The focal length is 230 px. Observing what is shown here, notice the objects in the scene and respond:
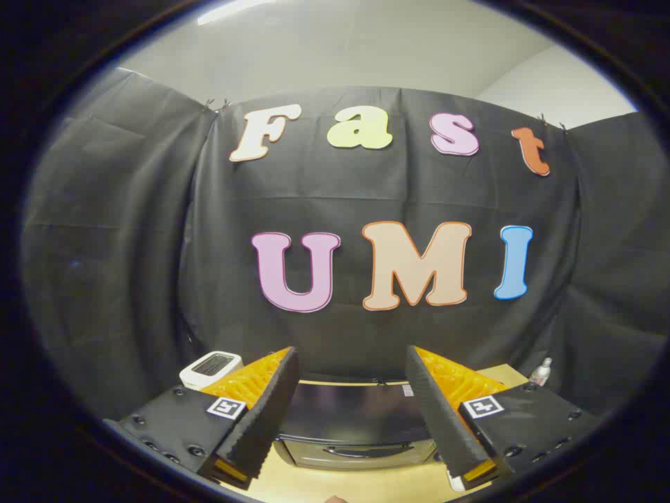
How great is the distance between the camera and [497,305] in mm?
643

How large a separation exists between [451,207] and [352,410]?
761 mm

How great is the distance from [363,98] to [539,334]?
1340 mm

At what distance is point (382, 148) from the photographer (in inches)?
26.68

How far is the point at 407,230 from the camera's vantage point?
0.675 m

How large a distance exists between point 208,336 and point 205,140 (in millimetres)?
951

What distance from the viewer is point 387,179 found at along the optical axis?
677mm

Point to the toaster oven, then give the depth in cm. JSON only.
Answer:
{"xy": [354, 429], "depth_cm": 38.5}

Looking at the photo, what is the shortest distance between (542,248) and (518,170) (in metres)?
0.364

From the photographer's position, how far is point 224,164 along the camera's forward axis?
750 mm

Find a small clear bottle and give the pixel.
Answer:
(540,372)

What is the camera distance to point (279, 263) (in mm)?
725

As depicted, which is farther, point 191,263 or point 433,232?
point 191,263

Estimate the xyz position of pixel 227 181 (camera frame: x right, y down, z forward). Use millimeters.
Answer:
(-403, -299, 748)

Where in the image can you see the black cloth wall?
(117, 279)

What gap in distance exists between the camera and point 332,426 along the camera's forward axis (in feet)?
1.328

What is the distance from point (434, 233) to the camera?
2.167 feet

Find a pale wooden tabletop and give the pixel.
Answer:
(354, 482)

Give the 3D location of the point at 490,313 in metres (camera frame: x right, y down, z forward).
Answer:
(0.550, 0.250, 0.647)

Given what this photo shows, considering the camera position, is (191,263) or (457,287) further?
(191,263)
